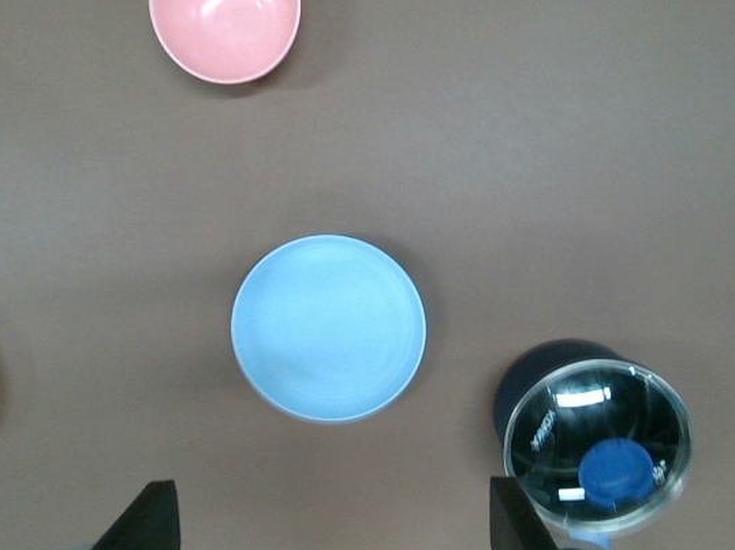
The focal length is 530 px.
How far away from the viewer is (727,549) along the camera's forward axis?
56.8cm

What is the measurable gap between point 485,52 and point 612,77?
0.124 metres

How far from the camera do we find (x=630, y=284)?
0.536m

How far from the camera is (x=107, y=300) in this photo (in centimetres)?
57.6

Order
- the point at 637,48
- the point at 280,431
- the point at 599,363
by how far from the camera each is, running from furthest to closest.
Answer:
the point at 280,431
the point at 637,48
the point at 599,363

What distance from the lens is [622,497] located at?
0.448 m

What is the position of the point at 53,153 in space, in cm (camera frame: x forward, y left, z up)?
(55.7, 32.9, 12.8)

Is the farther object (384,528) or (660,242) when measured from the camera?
(384,528)

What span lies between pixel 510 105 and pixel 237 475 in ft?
1.621

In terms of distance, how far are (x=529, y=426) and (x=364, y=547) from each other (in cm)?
26.5

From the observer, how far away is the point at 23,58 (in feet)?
1.792

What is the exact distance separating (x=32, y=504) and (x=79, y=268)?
0.296 metres

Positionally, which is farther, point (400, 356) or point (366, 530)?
point (366, 530)

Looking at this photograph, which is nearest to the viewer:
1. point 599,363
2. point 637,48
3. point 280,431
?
point 599,363

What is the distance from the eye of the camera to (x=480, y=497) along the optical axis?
57.9 cm

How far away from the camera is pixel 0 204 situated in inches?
22.37

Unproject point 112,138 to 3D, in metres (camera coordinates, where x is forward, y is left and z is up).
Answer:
(0.552, 0.264, 0.141)

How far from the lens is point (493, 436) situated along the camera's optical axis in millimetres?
569

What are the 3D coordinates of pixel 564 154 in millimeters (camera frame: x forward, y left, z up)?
(524, -195, 118)

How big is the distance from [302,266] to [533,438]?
278 millimetres

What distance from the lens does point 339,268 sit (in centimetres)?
54.8

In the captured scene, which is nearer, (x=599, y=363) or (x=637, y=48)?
(x=599, y=363)

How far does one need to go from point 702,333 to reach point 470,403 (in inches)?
9.81
